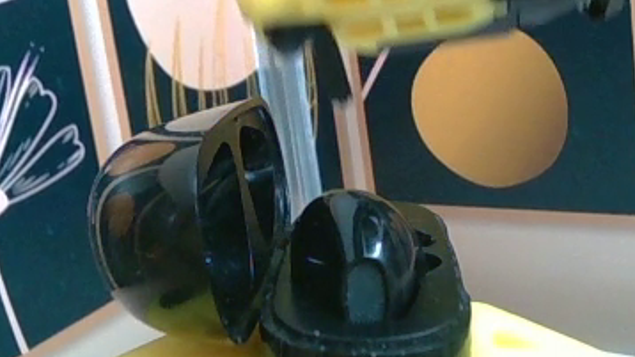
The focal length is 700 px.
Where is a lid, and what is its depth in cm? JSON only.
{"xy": [190, 206], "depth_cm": 7.0}
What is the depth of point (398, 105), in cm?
81.7
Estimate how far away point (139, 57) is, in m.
0.695
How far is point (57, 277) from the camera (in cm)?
60.6
